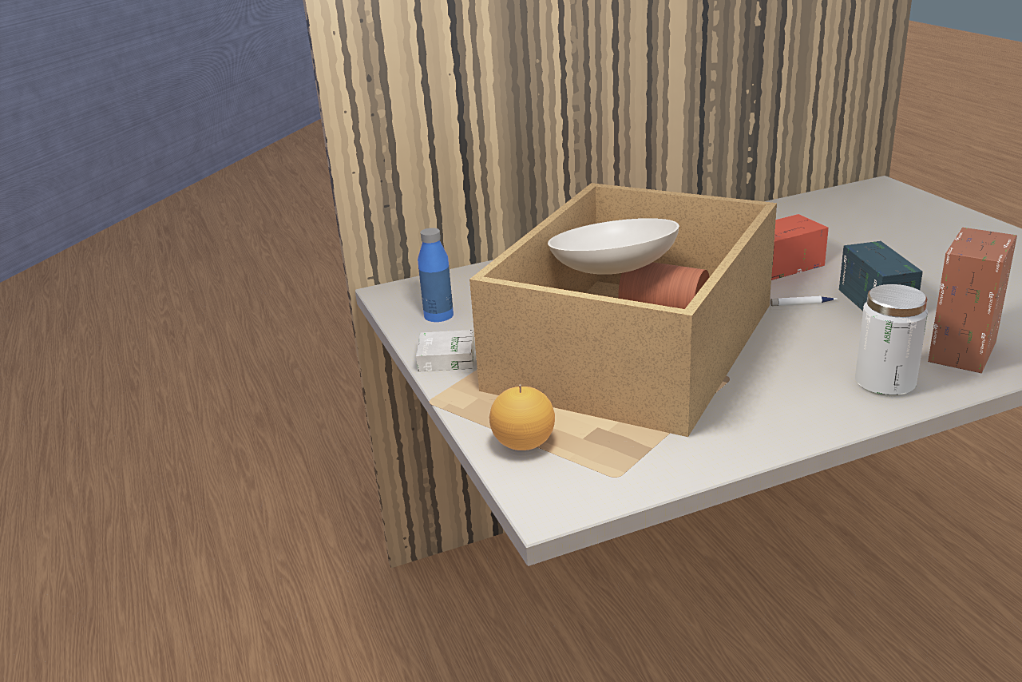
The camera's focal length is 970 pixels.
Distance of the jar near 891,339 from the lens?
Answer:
1.22 meters
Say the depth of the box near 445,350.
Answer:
1.39 meters
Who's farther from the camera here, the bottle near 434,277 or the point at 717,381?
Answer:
the bottle near 434,277
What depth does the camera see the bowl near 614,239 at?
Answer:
1.47 meters
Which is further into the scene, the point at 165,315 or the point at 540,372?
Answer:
the point at 165,315
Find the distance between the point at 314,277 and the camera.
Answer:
3.28 meters
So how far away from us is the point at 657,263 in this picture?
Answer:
1.41 meters
